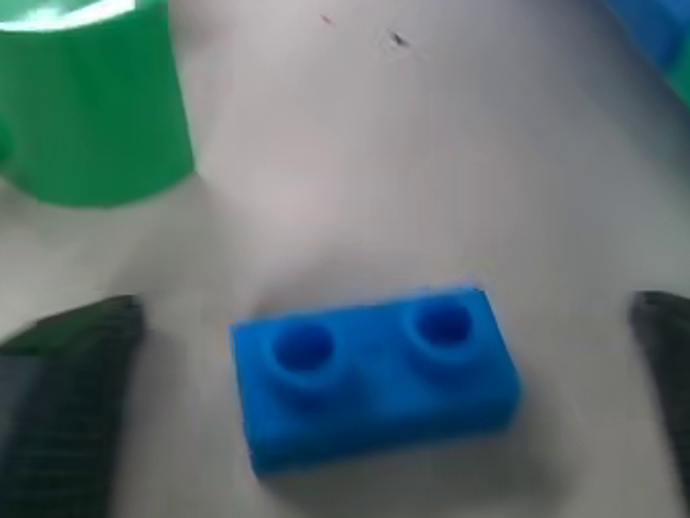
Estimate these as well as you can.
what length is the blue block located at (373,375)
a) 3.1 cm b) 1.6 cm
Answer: a
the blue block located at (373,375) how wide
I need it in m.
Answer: 0.017 m
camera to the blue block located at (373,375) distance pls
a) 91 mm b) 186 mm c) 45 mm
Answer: a
